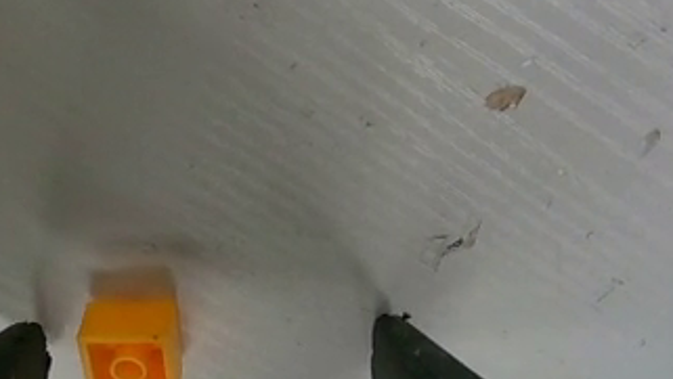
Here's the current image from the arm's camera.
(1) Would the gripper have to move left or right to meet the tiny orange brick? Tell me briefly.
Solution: The tiny orange brick? left.
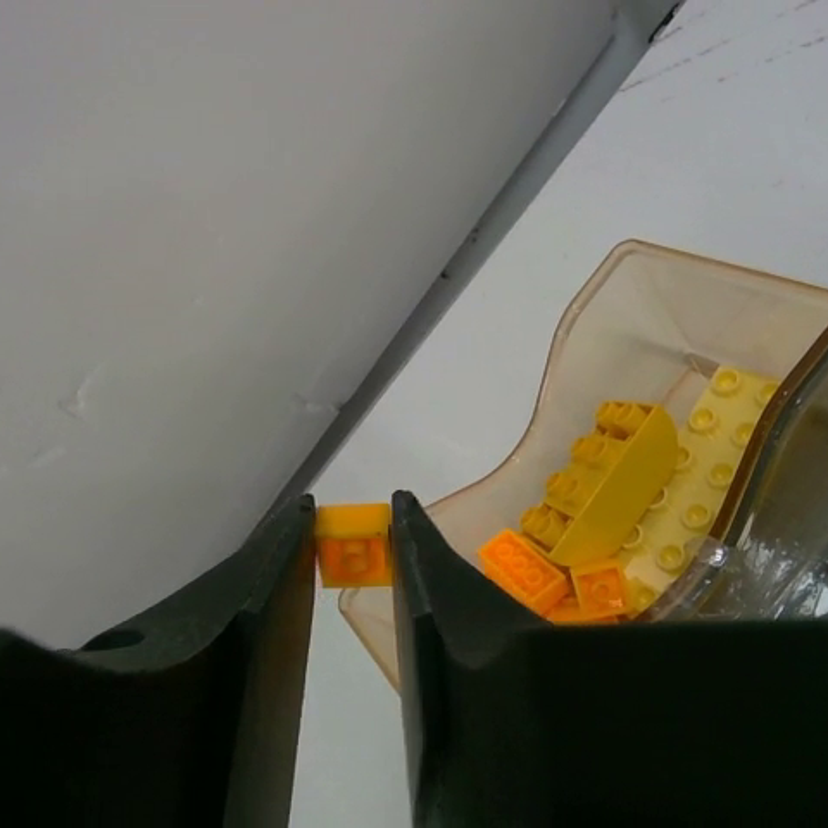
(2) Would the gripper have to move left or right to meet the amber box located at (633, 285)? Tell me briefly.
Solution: The amber box? right.
